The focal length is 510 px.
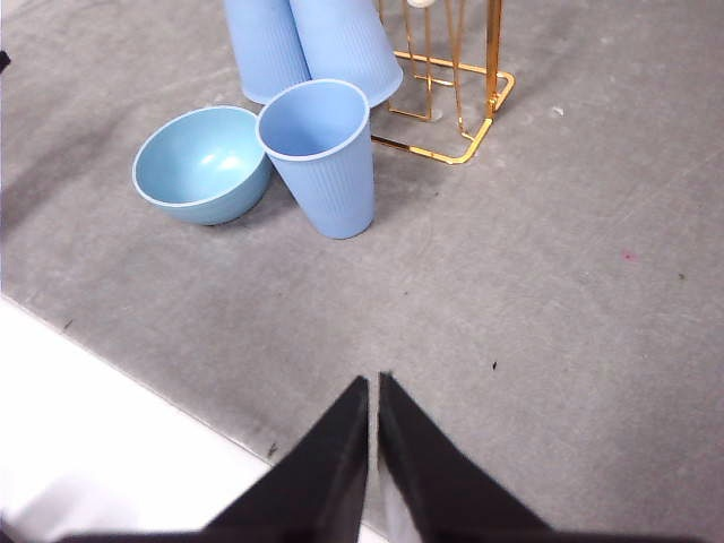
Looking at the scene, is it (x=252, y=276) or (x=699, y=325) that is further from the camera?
(x=252, y=276)

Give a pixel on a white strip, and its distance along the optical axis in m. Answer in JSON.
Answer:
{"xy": [103, 442], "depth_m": 0.367}

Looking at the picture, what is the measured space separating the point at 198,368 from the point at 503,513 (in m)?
0.353

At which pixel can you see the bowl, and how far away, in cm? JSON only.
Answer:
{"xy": [201, 164], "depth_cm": 48.8}

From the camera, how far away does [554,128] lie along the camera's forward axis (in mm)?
461

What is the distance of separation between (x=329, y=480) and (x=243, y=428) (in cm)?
29.9

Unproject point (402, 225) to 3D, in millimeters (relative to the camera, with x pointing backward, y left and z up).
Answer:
(-431, -26, 38)

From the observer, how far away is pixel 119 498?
34.3 centimetres

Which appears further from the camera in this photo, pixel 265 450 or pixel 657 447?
pixel 265 450

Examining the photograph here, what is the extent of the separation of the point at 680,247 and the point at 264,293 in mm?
318

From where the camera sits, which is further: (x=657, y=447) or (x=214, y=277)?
(x=214, y=277)

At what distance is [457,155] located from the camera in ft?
1.520

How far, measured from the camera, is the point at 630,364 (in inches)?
13.18

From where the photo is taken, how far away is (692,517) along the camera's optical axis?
28.2 cm

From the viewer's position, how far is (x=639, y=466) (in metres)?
0.301

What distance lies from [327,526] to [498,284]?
0.329m

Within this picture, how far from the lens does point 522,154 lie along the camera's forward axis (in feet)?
1.480

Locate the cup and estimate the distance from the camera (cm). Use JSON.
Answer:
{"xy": [322, 156], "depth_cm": 33.5}

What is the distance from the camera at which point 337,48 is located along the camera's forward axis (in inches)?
16.45

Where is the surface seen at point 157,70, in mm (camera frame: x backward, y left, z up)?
(-630, 262, 245)
